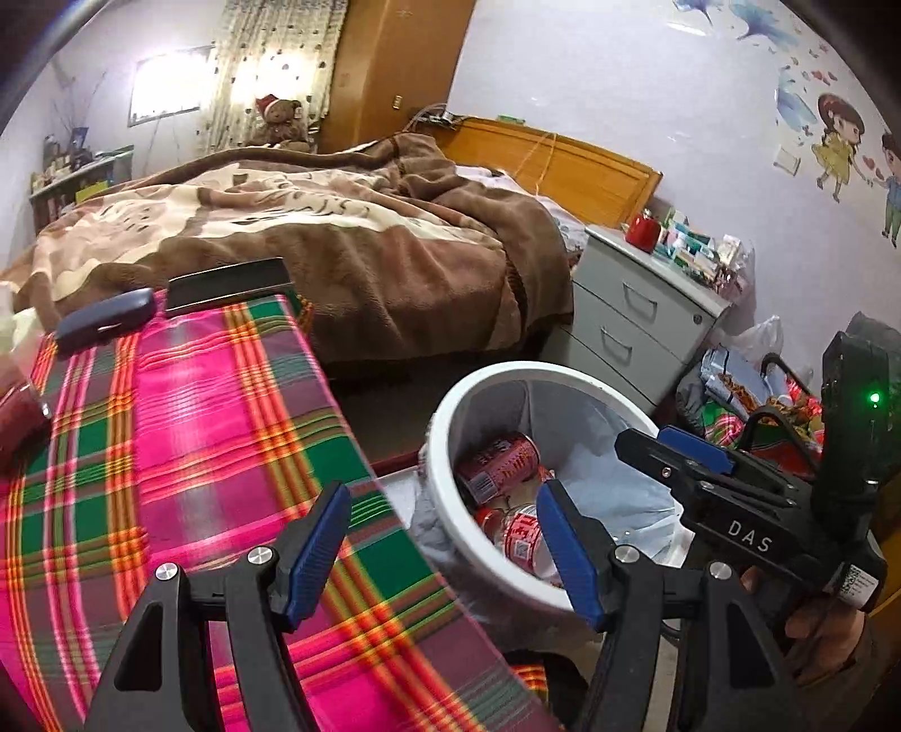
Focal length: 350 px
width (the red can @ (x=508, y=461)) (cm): 5
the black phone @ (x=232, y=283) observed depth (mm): 324
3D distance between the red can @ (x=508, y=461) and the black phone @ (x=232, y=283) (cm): 36
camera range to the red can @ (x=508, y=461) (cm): 33
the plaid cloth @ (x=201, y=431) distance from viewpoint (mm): 202
